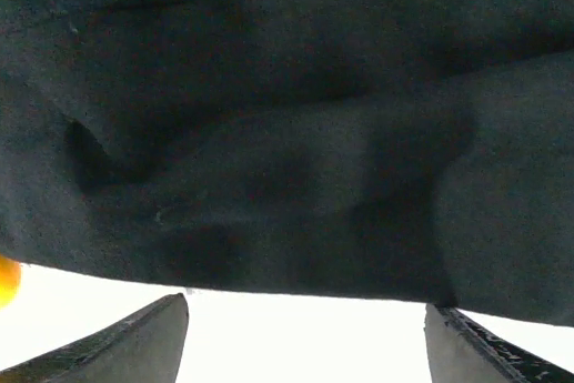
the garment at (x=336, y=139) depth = 0.118 metres.
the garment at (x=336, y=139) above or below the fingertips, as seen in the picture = Above.
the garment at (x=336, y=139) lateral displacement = Right 0.009 metres.
